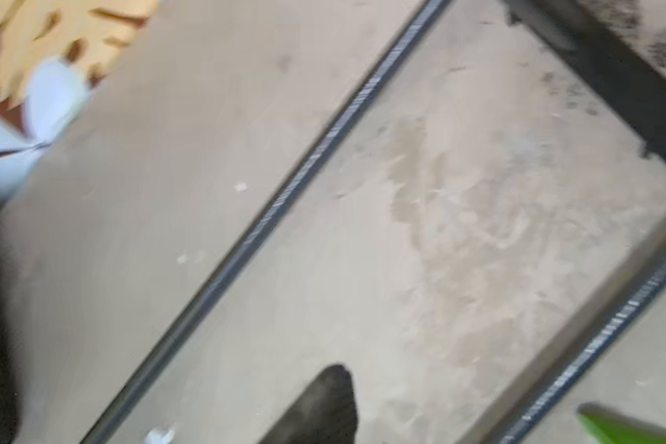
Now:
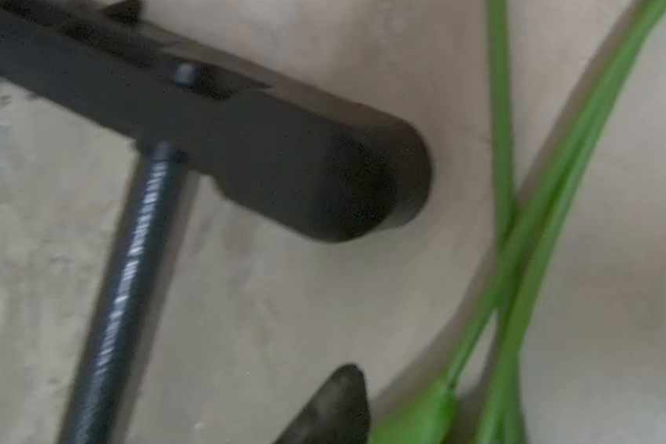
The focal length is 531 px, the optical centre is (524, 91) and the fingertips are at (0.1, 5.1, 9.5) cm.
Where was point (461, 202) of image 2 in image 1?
out of view
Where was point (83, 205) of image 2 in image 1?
[604, 197]
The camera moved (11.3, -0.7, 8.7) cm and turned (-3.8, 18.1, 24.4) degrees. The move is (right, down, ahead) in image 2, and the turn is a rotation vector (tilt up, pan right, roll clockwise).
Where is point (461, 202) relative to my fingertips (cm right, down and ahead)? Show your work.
Match in image 1: out of view, so can't triangulate
Depth by eye: about 14.0 cm
Right of the camera: about -1.7 cm
Down from the camera: about 2.7 cm
From the fingertips = (right, down, depth) - fingertips = (-1.7, 2.7, 14.0) - (0.1, 5.1, 9.5) = (-1.8, -2.4, 4.5) cm
Between the fingers? no
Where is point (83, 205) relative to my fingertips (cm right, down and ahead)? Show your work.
Match in image 1: (604, 197)
Lens distortion: small
Corrected for the turn = (604, 197) rotated by (3.8, -18.1, -24.4) degrees = (469, 154)
Shift in x = 469 - 83 = 386 px
Pixels from centre = 469 - 524 = -55 px
Depth = (focal length * move right - pixels from centre * move ahead) / shift = (531 * 11.3 - (-55) * 8.7) / 386 = (6000.3 - (-478.5)) / 386 = 6478.8 / 386 = 16.8 cm
Right of the camera: about -14.0 cm
Down from the camera: about 3.4 cm
From the fingertips = (right, down, depth) - fingertips = (-14.0, 3.4, 16.8) - (0.1, 5.1, 9.5) = (-14.1, -1.7, 7.3) cm
Between the fingers? no
